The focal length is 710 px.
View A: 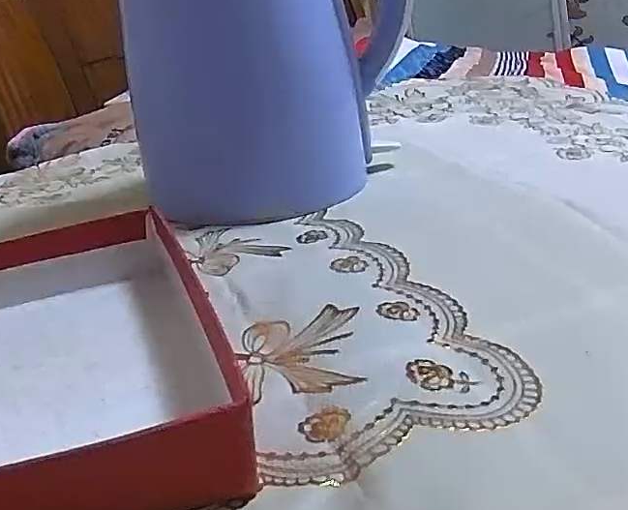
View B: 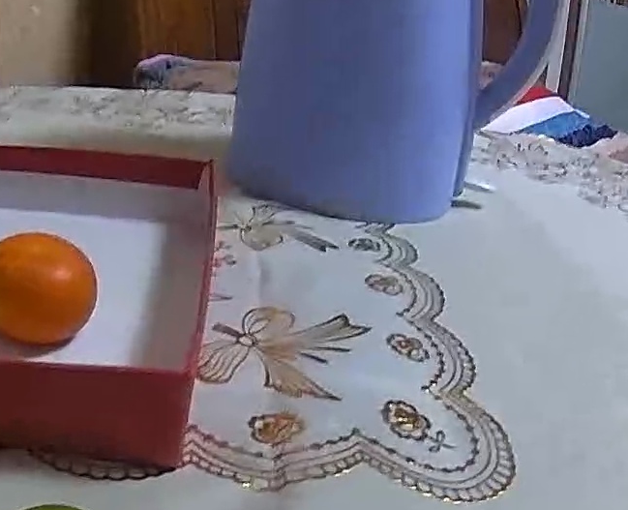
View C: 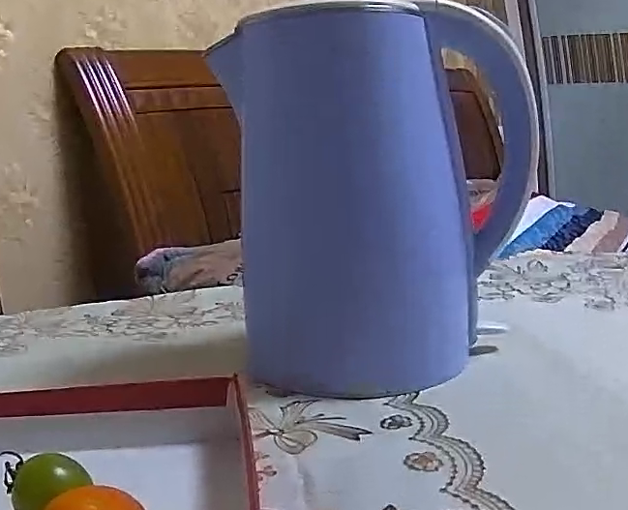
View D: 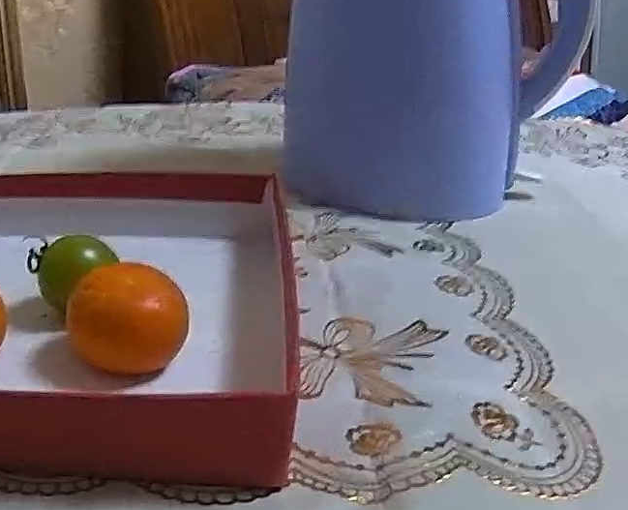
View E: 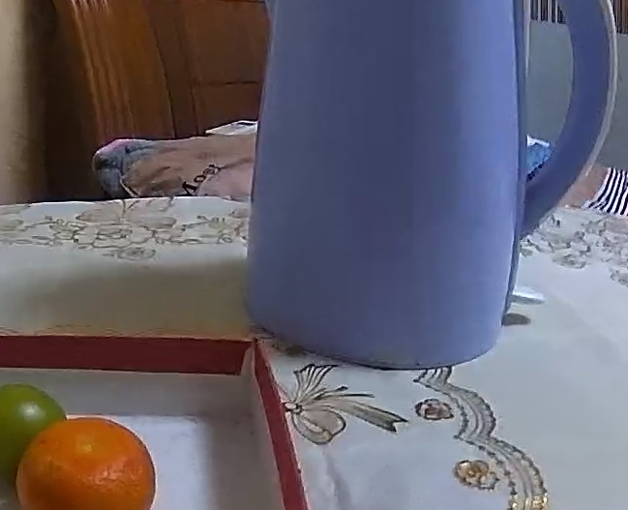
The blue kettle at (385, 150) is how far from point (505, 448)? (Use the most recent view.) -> ~14.2 centimetres
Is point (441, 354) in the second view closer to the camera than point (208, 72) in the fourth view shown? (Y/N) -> Y
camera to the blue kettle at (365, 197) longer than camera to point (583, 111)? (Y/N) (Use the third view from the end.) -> N
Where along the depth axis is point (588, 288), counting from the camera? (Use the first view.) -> ~31.3 centimetres
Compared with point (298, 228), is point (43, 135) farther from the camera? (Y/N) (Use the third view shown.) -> Y
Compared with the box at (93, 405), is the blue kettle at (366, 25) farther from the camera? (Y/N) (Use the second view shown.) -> Y
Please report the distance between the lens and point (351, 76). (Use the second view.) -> ~40.1 centimetres
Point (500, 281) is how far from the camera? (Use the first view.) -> ~32.7 centimetres
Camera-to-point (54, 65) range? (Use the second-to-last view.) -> ~117.7 centimetres
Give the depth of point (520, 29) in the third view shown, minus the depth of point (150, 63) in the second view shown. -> 217.4 centimetres
